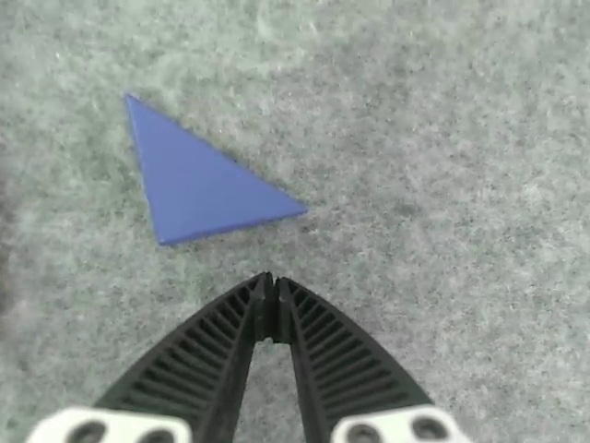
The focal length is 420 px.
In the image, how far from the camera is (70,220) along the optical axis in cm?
13.0

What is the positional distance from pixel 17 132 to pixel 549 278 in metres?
0.190

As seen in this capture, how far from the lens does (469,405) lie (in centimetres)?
14.7

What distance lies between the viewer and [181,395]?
8.1 cm

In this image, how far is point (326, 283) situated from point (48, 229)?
90 mm

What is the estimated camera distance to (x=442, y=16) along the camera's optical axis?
0.159 meters

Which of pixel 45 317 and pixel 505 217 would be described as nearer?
pixel 45 317

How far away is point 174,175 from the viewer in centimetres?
12.7

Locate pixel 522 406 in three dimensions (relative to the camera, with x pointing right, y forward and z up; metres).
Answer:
(0.083, 0.150, -0.068)

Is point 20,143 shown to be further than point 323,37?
No

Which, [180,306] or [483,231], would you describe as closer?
[180,306]

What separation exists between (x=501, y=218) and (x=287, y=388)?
9.9 centimetres

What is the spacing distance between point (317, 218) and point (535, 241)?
8.4 cm

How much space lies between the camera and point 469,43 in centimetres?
16.0

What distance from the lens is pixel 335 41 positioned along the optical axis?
0.494ft

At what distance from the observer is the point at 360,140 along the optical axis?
149 mm

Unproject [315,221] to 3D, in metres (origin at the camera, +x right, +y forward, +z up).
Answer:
(0.009, 0.144, -0.001)

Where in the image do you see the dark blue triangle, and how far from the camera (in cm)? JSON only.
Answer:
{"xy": [198, 189], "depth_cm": 12.8}
